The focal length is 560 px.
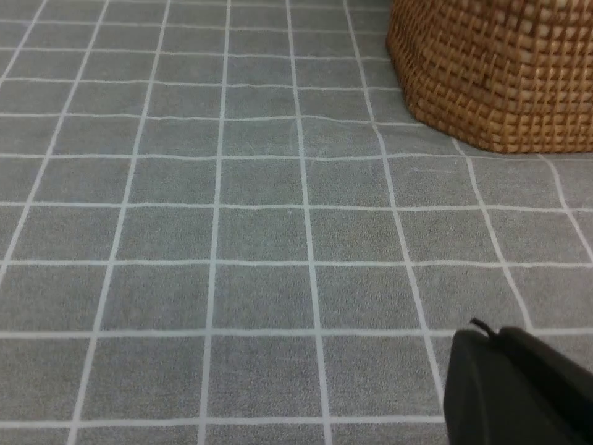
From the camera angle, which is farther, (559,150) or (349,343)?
(559,150)

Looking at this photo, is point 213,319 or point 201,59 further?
point 201,59

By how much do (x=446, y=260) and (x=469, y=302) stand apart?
2.6 centimetres

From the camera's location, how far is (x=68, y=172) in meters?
0.30

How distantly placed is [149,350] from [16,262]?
0.269ft

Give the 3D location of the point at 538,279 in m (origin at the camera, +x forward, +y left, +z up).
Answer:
(0.274, -0.116, -0.028)

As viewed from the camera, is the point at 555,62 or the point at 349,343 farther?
the point at 555,62

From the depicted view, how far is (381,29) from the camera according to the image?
450mm

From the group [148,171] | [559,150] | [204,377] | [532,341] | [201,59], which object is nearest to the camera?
[532,341]

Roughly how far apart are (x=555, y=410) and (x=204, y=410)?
15.2 centimetres

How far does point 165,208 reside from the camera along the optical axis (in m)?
0.29

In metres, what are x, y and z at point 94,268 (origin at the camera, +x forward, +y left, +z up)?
(0.256, 0.094, -0.021)

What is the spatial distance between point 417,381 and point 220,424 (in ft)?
0.27

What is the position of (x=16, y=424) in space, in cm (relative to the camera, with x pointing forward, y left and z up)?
(20.2, 10.3, -7.5)

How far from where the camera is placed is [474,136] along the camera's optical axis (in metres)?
0.34

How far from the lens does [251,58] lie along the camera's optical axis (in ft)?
1.32

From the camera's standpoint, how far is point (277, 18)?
1.478 ft

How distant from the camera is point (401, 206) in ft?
1.00

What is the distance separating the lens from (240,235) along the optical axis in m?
0.28

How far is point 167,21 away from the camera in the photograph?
0.43 meters

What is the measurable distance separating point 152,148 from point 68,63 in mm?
113

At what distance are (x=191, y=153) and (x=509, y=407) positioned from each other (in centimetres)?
26.4

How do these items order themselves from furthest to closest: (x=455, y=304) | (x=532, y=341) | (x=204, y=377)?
(x=455, y=304), (x=204, y=377), (x=532, y=341)
